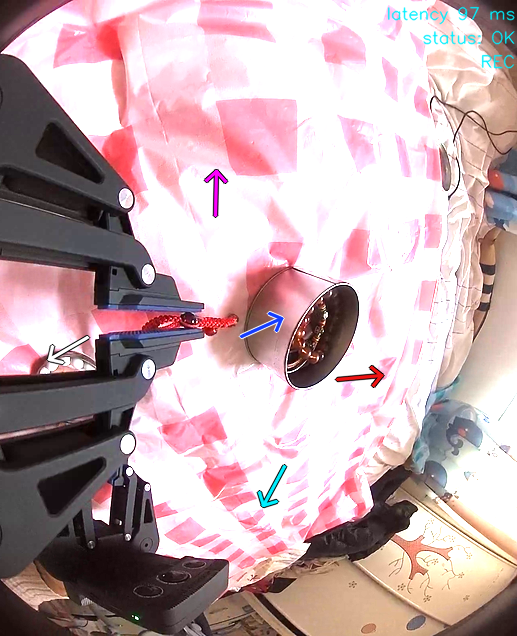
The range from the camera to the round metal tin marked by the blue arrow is 17.4 cm.
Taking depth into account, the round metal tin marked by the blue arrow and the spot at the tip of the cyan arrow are 39.2 cm apart.
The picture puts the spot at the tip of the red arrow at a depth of 38.8 cm.
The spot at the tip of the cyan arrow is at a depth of 35.3 cm.
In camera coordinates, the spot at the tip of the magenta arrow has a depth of 12.5 cm.
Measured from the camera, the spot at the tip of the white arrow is 11.7 cm away.
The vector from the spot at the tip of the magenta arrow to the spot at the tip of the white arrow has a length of 16.1 cm.
